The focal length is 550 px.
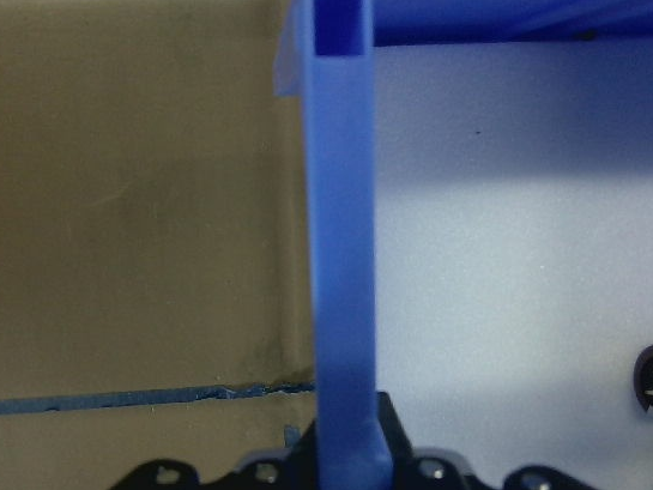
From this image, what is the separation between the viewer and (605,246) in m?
0.235

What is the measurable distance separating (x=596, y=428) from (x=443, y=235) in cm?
11.6

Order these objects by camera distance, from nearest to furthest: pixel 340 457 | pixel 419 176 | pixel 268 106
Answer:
pixel 340 457 < pixel 419 176 < pixel 268 106

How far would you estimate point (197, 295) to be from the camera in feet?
1.067

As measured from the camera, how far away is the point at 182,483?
0.111 meters

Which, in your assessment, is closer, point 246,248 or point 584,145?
point 584,145

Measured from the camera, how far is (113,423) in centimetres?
34.0

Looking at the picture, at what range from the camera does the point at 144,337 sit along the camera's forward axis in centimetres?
32.8

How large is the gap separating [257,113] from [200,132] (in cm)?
3.3

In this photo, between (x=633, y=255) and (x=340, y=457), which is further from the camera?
(x=633, y=255)

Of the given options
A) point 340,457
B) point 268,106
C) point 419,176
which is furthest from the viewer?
point 268,106

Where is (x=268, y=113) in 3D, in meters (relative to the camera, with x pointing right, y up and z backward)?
(-0.032, 0.073, -0.303)

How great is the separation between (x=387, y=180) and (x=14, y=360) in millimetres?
249

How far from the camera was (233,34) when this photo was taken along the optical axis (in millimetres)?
291

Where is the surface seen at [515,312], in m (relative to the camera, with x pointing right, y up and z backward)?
(0.080, -0.028, -0.238)

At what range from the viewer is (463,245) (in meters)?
0.229

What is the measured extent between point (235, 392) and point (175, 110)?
0.172 m

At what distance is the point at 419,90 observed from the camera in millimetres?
217

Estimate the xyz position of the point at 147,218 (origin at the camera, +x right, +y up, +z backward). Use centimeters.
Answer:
(-10.1, 1.5, -31.1)

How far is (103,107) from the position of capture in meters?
0.293

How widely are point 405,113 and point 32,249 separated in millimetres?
223

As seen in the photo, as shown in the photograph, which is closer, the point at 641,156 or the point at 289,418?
the point at 641,156

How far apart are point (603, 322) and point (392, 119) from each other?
0.418 ft
